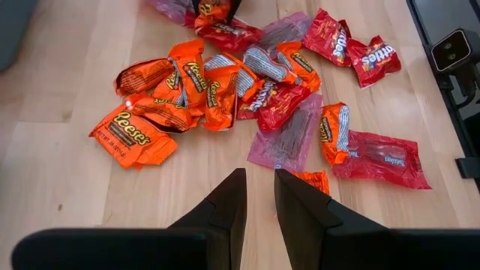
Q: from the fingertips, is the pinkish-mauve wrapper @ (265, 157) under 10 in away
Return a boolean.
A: True
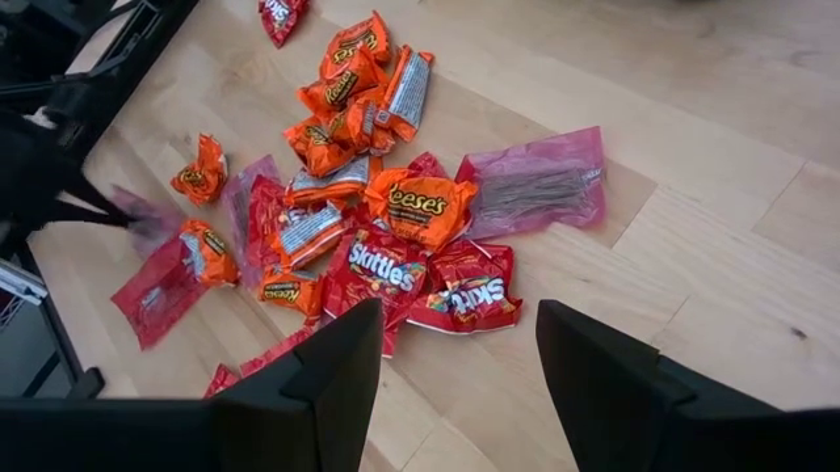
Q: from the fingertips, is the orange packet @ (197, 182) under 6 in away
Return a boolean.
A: False
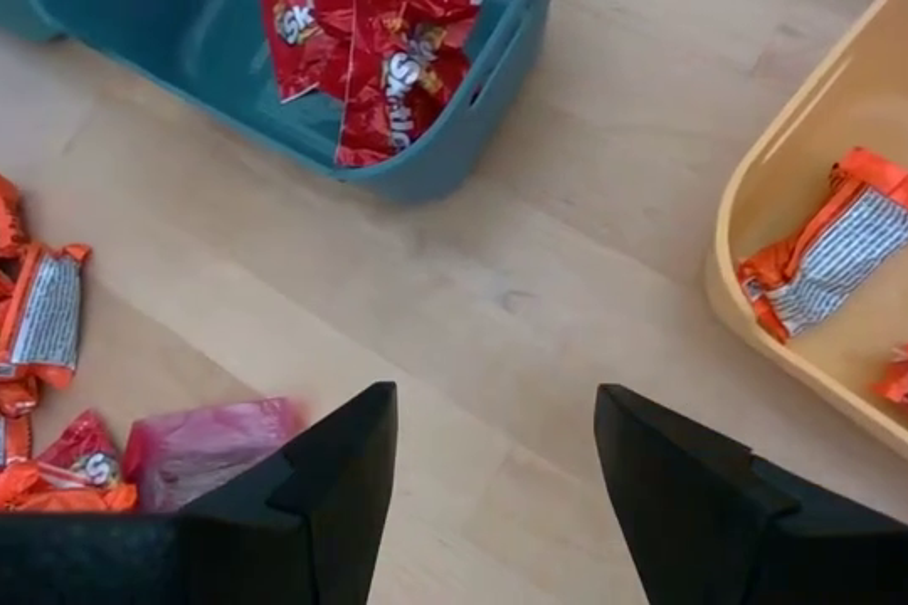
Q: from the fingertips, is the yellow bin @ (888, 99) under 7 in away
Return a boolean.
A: False
